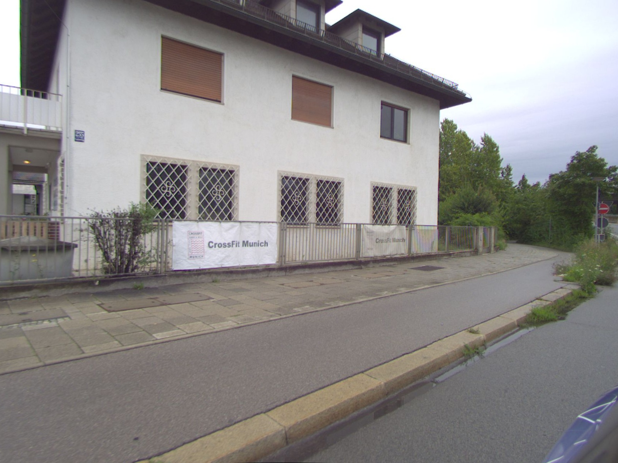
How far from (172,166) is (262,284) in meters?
4.27

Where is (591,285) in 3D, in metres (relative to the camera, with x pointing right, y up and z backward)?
(6.90, -1.27, -9.92)

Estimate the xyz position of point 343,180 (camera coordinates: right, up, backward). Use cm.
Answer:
(117, 169, -1336)

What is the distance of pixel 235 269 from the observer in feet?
25.9

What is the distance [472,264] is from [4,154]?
47.1 feet

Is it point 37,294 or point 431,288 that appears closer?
point 37,294

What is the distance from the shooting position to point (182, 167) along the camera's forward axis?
9724mm

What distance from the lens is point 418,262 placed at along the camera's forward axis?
12608 mm

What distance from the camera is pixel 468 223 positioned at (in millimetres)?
16228

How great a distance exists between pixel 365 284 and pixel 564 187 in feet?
97.4

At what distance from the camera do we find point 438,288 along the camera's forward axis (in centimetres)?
791

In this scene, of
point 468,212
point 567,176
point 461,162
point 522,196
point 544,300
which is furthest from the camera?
point 522,196

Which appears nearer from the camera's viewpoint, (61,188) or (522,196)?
(61,188)

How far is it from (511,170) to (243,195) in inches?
2093

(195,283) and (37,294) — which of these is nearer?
(37,294)

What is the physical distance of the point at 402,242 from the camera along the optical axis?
1255 centimetres

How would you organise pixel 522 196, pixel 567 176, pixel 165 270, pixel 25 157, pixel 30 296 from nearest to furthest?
1. pixel 30 296
2. pixel 165 270
3. pixel 25 157
4. pixel 567 176
5. pixel 522 196

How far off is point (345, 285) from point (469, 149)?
52.0 m

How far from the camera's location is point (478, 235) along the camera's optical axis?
675 inches

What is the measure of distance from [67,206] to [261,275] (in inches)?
185

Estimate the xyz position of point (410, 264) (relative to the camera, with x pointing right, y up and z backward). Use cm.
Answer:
(306, -98, -1192)

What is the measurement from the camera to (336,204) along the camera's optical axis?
13.5 metres

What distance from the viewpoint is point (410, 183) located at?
15.7m
